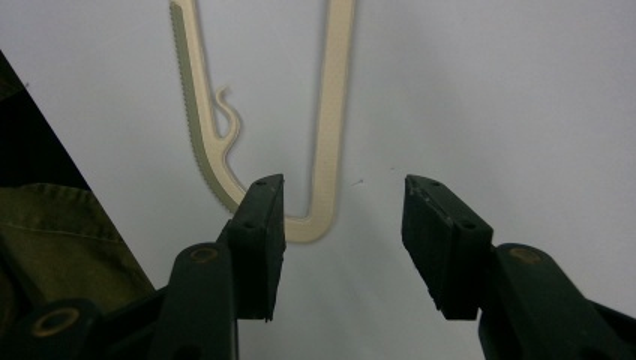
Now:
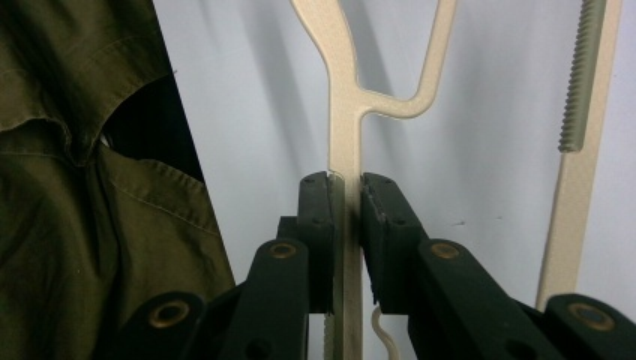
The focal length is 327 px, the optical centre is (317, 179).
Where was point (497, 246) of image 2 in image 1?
[395, 195]
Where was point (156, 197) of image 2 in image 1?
[53, 222]
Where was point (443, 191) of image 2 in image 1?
[338, 155]
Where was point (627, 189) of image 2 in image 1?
[491, 121]
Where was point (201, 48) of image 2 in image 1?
[50, 51]
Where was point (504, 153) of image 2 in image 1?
[386, 108]
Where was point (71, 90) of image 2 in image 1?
out of view
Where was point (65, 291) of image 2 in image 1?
out of view
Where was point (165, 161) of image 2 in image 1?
[54, 181]
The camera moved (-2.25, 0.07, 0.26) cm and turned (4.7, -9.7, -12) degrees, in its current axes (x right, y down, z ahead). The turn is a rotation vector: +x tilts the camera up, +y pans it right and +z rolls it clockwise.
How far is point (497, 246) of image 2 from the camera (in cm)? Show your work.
Match in image 1: (395, 195)
Lens distortion: small
Without the rotation = (395, 195) rotated by (-4.7, 9.7, 12) degrees = (449, 247)
Parallax in x = 449 − 497 = -48 px
Pixels from centre = 449 − 317 = 132 px
Depth = (focal length × move right − pixels from centre × move ahead) / parallax = (327 × (-2.25) − 132 × 0.26) / (-48) = (-735.75 − 34.32) / (-48) = -770.07 / (-48) = 16.0 cm
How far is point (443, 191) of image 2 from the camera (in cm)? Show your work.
Match in image 1: (338, 155)
Lens distortion: small
Without the rotation = (338, 155) rotated by (-4.7, 9.7, 12) degrees = (396, 192)
Parallax in x = 396 − 443 = -47 px
Pixels from centre = 396 − 317 = 79 px
Depth = (focal length × move right − pixels from centre × move ahead) / parallax = (327 × (-2.25) − 79 × 0.26) / (-47) = (-735.75 − 20.54) / (-47) = -756.29 / (-47) = 16.1 cm
